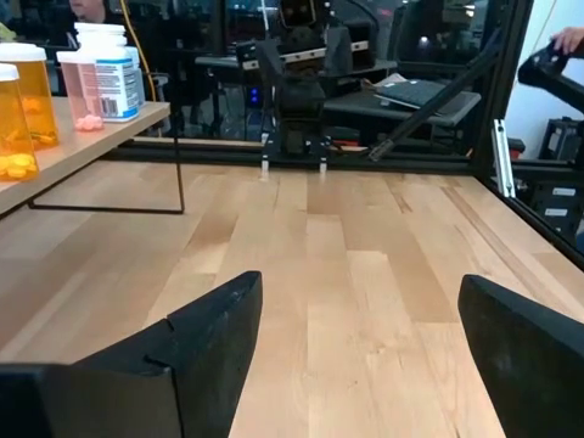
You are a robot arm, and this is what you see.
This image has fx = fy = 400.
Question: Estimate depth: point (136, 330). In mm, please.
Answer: ~334 mm.

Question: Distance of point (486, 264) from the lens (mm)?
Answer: ~431 mm.

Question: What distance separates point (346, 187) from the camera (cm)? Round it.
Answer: ~63 cm.

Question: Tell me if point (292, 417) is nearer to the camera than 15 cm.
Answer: No.

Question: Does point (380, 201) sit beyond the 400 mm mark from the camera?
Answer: Yes.

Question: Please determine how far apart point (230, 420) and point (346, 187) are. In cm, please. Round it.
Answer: ~56 cm.

